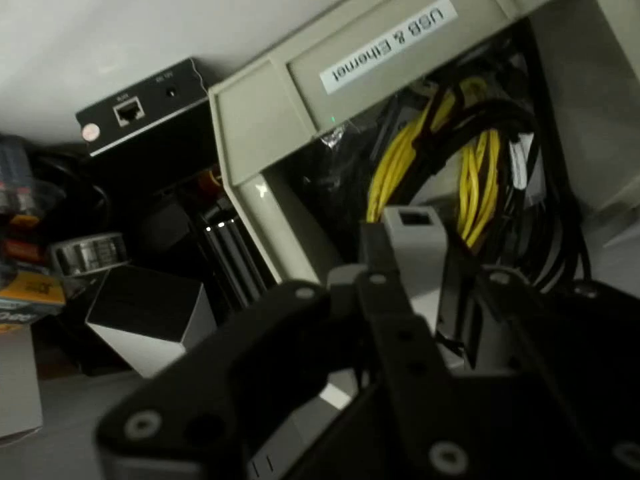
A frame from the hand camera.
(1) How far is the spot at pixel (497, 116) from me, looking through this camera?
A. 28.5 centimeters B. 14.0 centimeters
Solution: A.
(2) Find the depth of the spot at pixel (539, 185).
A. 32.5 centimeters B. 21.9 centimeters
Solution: A.
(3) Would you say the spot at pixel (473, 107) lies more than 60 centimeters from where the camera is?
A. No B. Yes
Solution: A.
